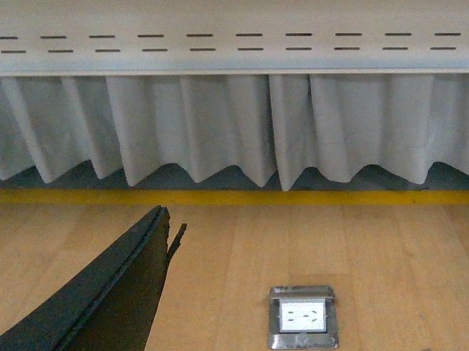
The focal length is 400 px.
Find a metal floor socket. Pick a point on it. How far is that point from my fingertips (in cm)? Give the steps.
Where the fingertips would meet: at (314, 208), depth ≈ 10.0 cm
Metal floor socket: at (308, 332), depth ≈ 66.5 cm
Ahead = object depth - fingertip depth = 66.5 - 10.0 = 56.5 cm
Right of the fingertips ≈ 3.4 cm
Down from the fingertips ≈ 33.5 cm
Distance = √(ahead² + right² + down²) = √(56.5² + 3.4² + 33.5²) = 65.8 cm
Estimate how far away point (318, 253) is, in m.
0.819
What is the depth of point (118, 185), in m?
1.000
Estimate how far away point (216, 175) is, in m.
1.019
